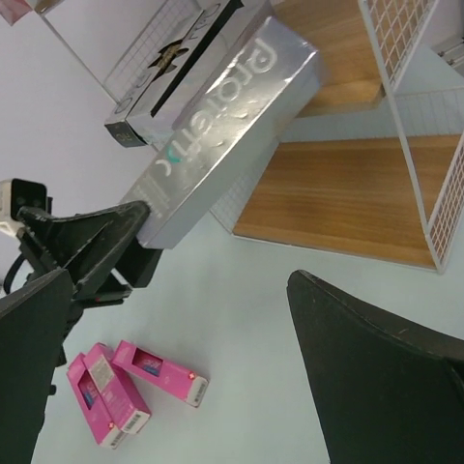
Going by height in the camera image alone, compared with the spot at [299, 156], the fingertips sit lower.
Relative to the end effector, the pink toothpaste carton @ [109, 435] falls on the left.
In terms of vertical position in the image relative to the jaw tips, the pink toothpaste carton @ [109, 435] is further down.
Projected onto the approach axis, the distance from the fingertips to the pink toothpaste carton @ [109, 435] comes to 0.027 m.
